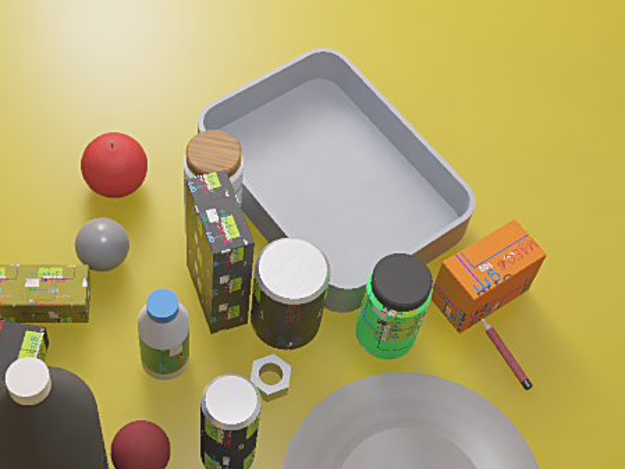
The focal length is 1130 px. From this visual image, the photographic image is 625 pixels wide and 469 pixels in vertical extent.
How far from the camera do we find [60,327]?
1158mm

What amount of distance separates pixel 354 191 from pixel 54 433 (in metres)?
0.540

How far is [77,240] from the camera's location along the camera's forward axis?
1164mm

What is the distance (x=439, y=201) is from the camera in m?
1.276

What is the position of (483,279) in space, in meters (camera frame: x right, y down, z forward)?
(0.173, 0.045, 1.141)

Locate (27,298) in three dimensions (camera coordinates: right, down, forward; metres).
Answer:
(-0.286, 0.064, 1.126)

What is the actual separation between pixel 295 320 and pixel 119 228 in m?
0.215

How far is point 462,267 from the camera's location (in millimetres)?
1146

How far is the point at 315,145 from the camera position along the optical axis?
1.302 meters

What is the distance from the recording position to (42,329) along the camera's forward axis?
3.657 ft

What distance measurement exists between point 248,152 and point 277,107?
7.4 centimetres

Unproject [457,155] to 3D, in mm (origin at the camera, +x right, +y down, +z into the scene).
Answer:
(169, -93, 1316)

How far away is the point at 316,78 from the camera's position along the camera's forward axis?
1352mm

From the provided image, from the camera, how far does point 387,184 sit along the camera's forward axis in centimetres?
128.2

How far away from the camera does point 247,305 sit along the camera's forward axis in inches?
44.93
